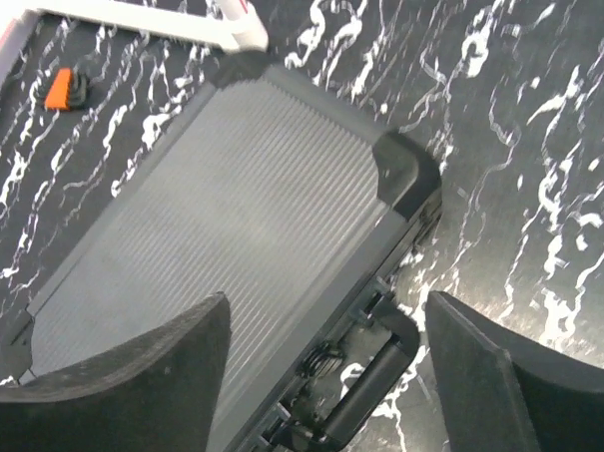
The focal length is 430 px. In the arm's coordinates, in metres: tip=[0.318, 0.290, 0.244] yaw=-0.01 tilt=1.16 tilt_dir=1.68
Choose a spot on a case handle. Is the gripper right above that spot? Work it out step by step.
Case handle: at (319, 441)
Going straight down, the gripper lands at: (399, 334)
Gap right in the image ≈ -0.066 m
Gap up in the image ≈ -0.081 m
Image right, in the arm's axes = (cos(yaw), sin(yaw)) = (cos(-0.01), sin(-0.01)) = (1.000, -0.010)
Image up, in the arm's axes = (-sin(yaw), cos(yaw)) = (0.010, 1.000)
Move = gap right × image right + gap up × image up = -0.066 × (1.000, -0.010) + (-0.081) × (0.010, 1.000) = (-0.067, -0.080) m
Goal = tip + move = (0.318, 0.290) + (-0.067, -0.080) = (0.251, 0.210) m
Length of the move = √((-0.067)² + (-0.080)²) = 0.104 m
Lined up (within 0.02 m)? 0.104 ≥ 0.02, so no
